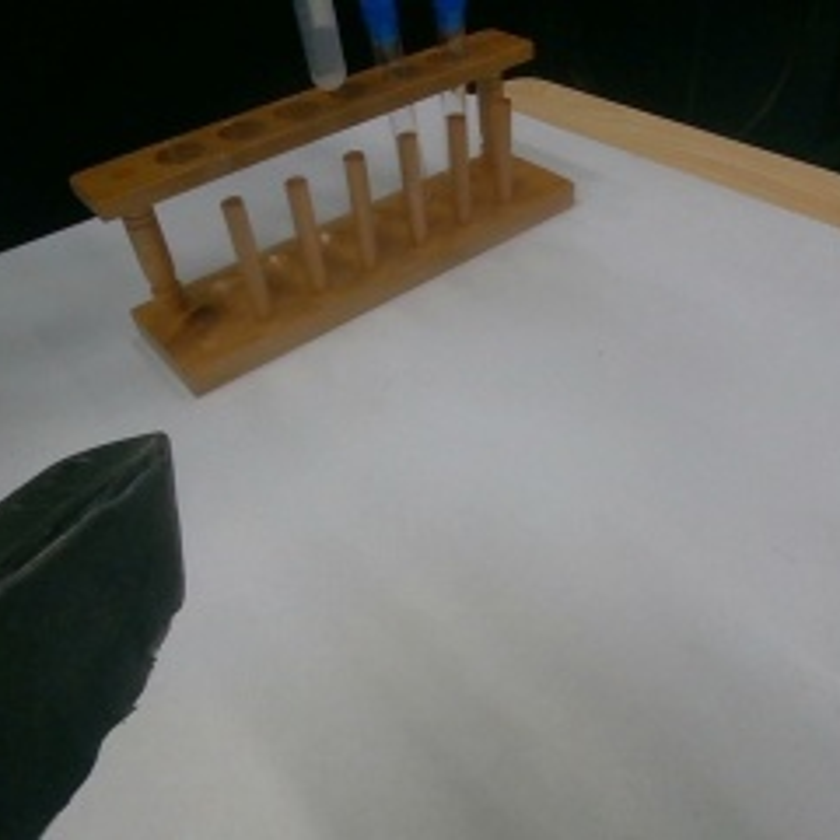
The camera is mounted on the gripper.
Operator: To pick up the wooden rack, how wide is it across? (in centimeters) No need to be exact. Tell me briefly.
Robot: 10 cm or so.
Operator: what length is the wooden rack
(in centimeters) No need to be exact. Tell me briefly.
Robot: 20 cm.
